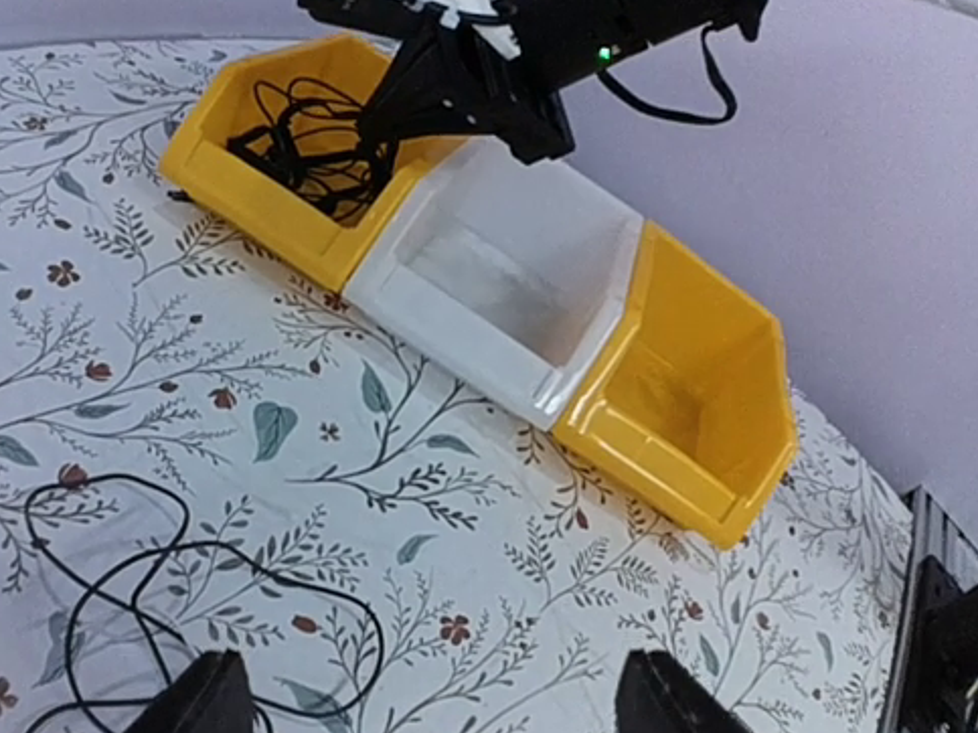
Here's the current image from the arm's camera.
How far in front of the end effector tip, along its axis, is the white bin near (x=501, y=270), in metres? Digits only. 0.371
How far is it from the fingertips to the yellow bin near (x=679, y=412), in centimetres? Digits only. 38.1
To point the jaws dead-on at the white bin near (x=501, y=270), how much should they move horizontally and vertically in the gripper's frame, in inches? right: 1.7, down: 2.8
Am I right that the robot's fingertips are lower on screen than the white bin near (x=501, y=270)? yes
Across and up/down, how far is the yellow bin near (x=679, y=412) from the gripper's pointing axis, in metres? right: 0.162, down: 0.146
